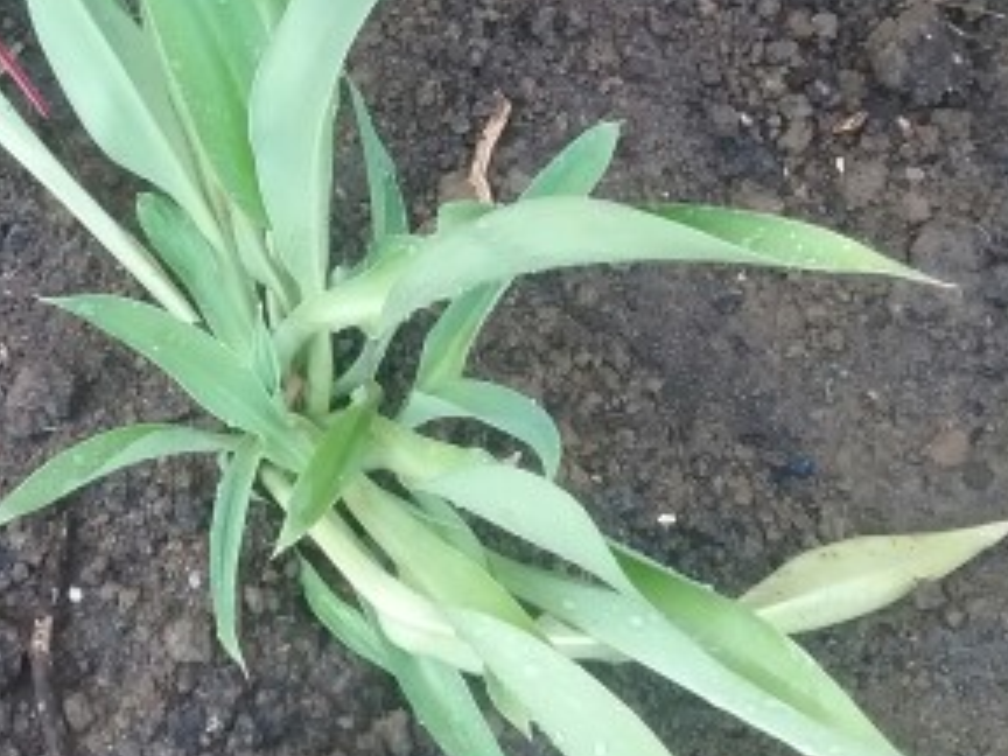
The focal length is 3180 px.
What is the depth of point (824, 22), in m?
1.214
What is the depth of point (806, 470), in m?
1.126
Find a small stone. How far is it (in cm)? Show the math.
Location: (918, 57)
Opposite edges: (876, 29), (964, 89)
Span in the image = √((964 − 876)² + (89 − 29)²) = 107 px
Actual span ≈ 4.0 cm
Depth = focal length × actual span / span in the image = 3180 × 4.0 / 107 = 118.9 cm
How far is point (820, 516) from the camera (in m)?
1.115
